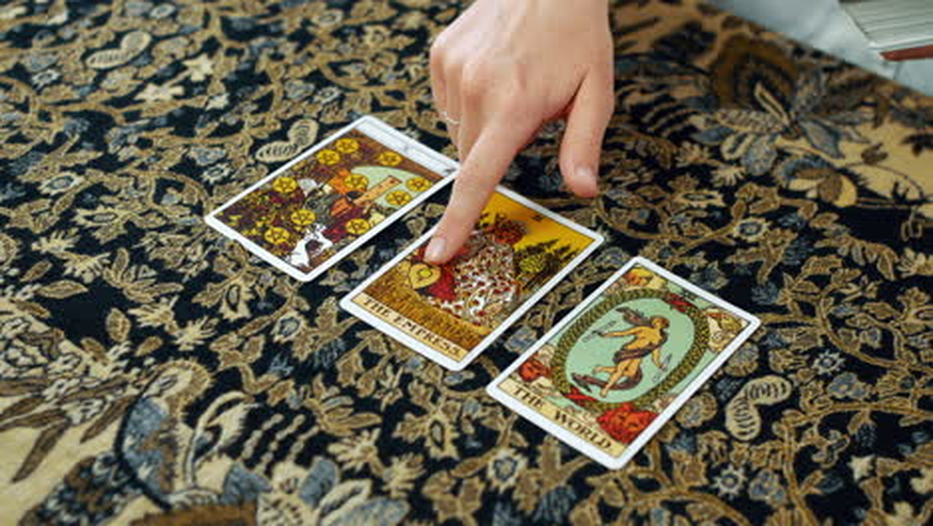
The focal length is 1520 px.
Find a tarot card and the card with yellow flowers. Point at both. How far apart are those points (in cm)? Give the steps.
Tarot card: at (622, 361), depth ≈ 67.7 cm
Card with yellow flowers: at (333, 198), depth ≈ 75.6 cm
Difference in the image plane ≈ 15.6 cm
Depth difference = 75.6 - 67.7 = 7.9 cm
Distance = √(difference in the image plane² + depth difference²) = √(15.6² + 7.9²) = 17.5 cm
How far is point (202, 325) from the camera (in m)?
0.701
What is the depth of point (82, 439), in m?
0.658
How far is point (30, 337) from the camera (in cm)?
69.9
